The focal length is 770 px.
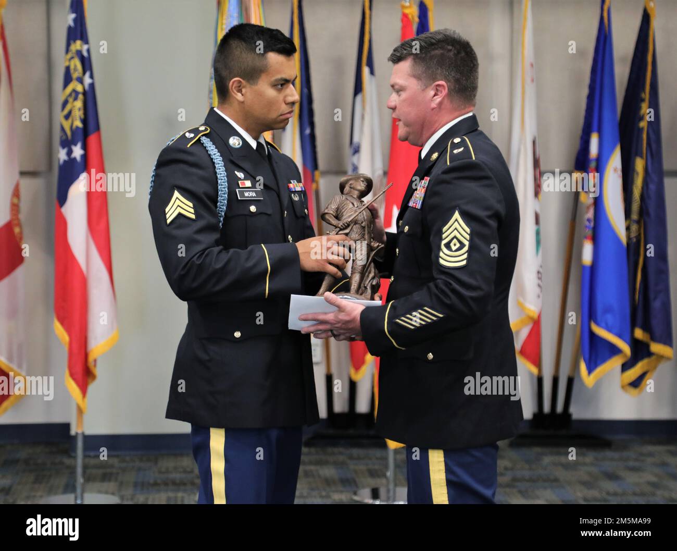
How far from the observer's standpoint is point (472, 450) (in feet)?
6.13

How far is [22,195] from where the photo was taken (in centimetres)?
446

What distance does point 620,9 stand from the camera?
4738mm

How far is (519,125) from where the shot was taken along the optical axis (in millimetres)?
4238

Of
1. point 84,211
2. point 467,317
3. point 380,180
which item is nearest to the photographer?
point 467,317

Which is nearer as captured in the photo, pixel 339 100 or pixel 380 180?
pixel 380 180

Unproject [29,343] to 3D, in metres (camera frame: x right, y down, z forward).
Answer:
(-1.83, 0.40, 4.55)

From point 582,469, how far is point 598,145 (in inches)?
70.5

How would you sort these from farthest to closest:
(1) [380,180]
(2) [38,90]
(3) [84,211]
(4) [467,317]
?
(2) [38,90]
(3) [84,211]
(1) [380,180]
(4) [467,317]

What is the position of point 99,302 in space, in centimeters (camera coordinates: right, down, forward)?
(-116, 13, 372)

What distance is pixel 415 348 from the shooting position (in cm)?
191

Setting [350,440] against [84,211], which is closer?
[84,211]

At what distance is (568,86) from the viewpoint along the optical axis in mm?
4742

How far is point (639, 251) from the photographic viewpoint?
4289 mm

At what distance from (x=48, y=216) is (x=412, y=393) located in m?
3.25

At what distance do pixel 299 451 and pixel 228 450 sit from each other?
26cm

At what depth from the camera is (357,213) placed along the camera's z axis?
6.85 feet

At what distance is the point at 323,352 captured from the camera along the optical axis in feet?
15.4

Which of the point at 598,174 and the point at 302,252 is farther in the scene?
the point at 598,174

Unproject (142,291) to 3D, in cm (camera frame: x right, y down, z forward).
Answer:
(-113, 9, 443)

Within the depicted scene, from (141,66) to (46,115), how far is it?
643 mm

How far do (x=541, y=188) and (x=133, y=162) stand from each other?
8.04ft

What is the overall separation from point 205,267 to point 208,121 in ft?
1.60
